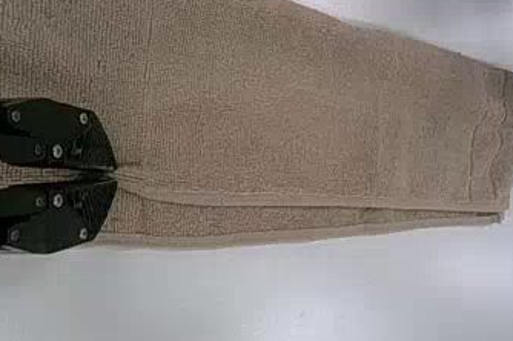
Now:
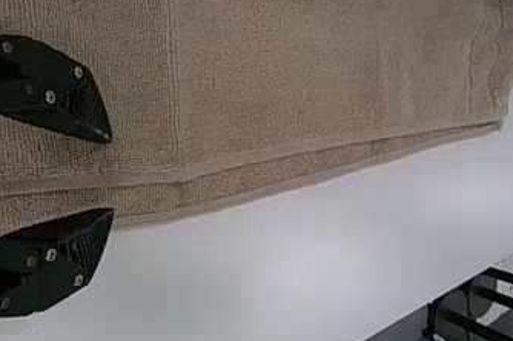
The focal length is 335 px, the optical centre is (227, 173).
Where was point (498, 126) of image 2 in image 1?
[498, 219]
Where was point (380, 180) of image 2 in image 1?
[371, 262]
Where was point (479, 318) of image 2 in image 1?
out of view
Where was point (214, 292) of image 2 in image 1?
out of view
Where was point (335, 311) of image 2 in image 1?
out of view
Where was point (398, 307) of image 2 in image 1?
out of view
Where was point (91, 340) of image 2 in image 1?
out of view
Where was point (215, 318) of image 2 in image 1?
out of view
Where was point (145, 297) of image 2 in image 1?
out of view
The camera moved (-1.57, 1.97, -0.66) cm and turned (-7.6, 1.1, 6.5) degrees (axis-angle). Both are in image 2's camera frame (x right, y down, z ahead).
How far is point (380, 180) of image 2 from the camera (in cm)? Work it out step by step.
Match in image 1: (371, 262)
Lens distortion: small
Without the rotation = (371, 262) rotated by (7.6, -1.1, -6.5) degrees = (367, 200)
Parallax in y = 200 - 180 = 20 px
Pixels from centre = 200 - 173 = 27 px
Depth = (focal length * move down - pixels from centre * move ahead) / parallax = (335 * 1.97 - 27 * (-0.66)) / 20 = (659.95 - (-17.82)) / 20 = 677.77 / 20 = 33.9 cm
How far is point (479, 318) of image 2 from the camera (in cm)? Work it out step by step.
Match in image 1: out of view, so can't triangulate
Depth by eye: about 202.5 cm
